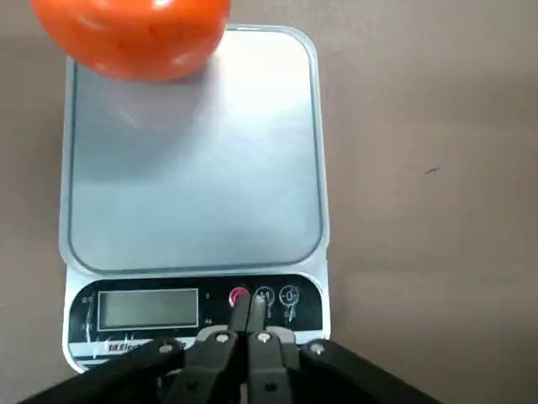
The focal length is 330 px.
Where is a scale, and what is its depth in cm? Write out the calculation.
Location: (194, 159)
Edges: (60, 205), (326, 186)
Apparent size = √((326 − 60)² + (205 − 186)²) = 267 px
True size ≈ 14.2 cm
Distance from the camera = focal length × true size ÷ apparent size = 330 × 14.2 ÷ 267 = 17.6 cm
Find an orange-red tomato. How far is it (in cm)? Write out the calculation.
Location: (134, 33)
Edges: (54, 40), (220, 40)
Apparent size = 220 − 54 = 166 px
True size ≈ 7.0 cm
Distance from the camera = focal length × true size ÷ apparent size = 330 × 7.0 ÷ 166 = 13.9 cm
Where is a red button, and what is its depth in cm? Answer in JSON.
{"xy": [239, 296], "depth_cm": 14.9}
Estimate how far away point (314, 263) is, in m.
0.194
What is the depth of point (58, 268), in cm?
19.6
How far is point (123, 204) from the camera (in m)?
0.171
